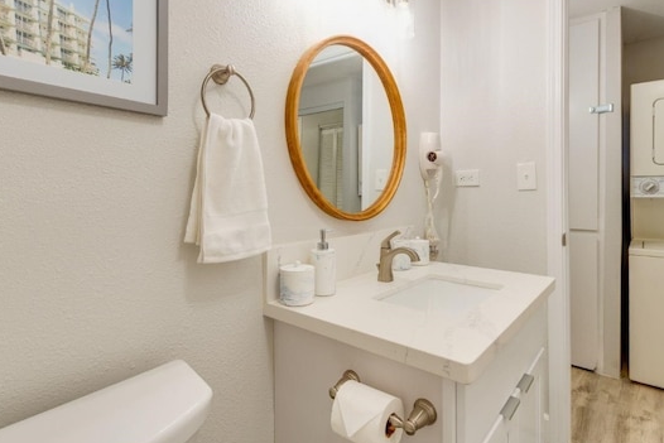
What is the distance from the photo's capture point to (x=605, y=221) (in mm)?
2131

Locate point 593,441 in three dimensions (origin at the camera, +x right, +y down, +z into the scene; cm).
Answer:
(118, 99, 160)

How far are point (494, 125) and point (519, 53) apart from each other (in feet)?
1.04

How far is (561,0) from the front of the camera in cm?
144

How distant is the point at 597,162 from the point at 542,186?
3.23 feet

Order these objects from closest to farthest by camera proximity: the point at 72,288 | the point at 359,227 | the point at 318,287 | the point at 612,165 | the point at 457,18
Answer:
1. the point at 72,288
2. the point at 318,287
3. the point at 359,227
4. the point at 457,18
5. the point at 612,165

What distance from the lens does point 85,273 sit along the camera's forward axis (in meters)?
0.67

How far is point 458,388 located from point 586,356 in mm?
2169

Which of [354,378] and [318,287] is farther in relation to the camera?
[318,287]

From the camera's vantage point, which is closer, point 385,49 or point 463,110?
point 385,49

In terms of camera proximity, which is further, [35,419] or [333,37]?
[333,37]

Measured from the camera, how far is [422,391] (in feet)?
2.27

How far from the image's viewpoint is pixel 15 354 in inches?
23.7

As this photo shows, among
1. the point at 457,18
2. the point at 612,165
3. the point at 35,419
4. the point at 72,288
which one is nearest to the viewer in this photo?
the point at 35,419

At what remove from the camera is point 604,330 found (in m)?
2.19

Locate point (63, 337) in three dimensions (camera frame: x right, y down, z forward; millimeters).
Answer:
(-483, 209, 649)

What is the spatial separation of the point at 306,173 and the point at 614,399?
2.17 meters

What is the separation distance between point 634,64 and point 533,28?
1.86 meters

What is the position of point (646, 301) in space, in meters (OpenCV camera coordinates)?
(1.80, 0.45, 2.01)

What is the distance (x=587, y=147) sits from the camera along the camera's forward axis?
7.13 feet

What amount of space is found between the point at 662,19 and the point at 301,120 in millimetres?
2776

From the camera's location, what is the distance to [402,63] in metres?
1.49

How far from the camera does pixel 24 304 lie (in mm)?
608
